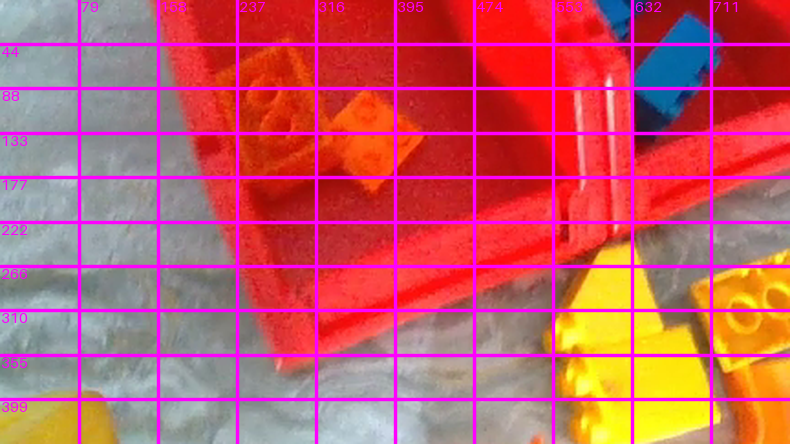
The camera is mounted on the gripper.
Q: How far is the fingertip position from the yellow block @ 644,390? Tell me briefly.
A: 15.6 centimetres away.
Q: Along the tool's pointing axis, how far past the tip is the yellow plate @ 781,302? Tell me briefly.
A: Around 14.7 centimetres forward.
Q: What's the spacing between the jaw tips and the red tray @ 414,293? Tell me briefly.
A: Approximately 14.0 centimetres.
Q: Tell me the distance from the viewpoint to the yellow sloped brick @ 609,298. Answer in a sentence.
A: The depth is 24.3 centimetres.
